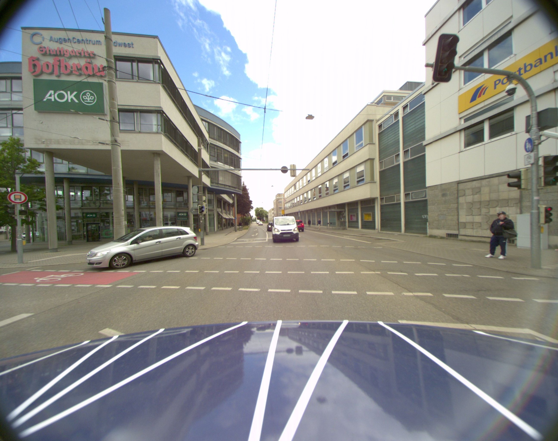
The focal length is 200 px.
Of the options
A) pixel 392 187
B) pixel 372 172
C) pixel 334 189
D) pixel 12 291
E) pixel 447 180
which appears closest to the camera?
pixel 12 291

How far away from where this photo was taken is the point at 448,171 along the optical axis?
11954mm

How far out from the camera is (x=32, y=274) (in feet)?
25.5

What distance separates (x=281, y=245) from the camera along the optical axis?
13.7 m

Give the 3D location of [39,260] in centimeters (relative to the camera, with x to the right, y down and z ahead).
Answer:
(-1360, 212, 1105)

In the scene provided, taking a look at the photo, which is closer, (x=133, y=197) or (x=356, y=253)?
(x=356, y=253)

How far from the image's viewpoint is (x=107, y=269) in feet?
24.0

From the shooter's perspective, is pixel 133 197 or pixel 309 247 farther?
pixel 133 197

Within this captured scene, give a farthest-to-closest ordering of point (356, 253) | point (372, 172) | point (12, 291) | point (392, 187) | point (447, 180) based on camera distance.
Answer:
point (372, 172)
point (392, 187)
point (447, 180)
point (356, 253)
point (12, 291)

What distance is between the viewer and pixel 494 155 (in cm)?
966

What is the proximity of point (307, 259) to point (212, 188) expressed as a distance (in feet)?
80.7

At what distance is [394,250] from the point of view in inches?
399

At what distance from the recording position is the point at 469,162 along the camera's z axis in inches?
425

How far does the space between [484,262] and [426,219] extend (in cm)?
878

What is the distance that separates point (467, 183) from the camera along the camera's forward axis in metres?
11.0

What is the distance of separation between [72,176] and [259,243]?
21.4 m

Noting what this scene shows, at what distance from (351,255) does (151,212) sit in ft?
87.8

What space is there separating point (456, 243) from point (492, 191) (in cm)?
325

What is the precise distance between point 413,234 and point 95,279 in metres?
19.4

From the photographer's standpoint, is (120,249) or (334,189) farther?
(334,189)

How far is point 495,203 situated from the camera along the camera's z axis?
969cm

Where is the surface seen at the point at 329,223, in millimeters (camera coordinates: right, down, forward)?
(7911, 139, 31631)

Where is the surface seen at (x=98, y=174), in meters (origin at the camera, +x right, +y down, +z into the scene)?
(-19.43, -5.17, 20.97)
